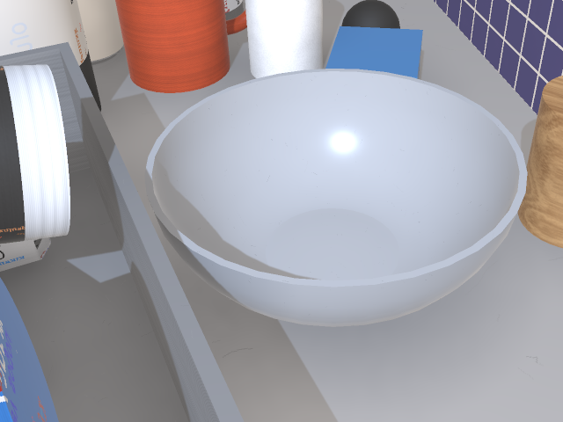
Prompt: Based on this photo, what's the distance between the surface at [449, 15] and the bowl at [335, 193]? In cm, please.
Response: 60.9 cm

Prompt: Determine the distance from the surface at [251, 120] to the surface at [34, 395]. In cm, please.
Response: 20.3 cm

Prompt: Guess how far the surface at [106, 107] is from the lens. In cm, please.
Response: 45.2 cm

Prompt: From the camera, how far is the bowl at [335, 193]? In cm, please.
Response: 36.0 cm

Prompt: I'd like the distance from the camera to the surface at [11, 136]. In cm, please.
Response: 22.7 cm

